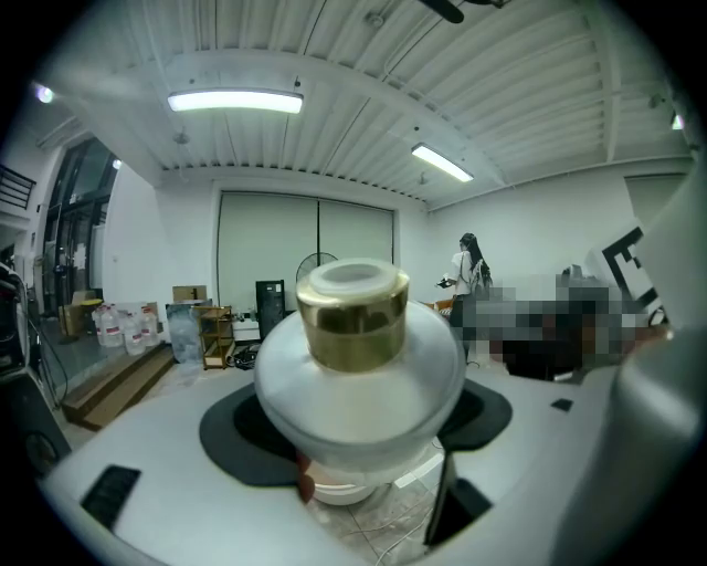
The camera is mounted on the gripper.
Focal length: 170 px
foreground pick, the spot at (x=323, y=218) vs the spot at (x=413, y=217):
The spot at (x=323, y=218).
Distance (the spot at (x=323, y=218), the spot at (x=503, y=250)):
3.41 metres.
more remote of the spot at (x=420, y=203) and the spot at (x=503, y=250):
The spot at (x=420, y=203).
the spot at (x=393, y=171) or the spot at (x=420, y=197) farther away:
The spot at (x=420, y=197).
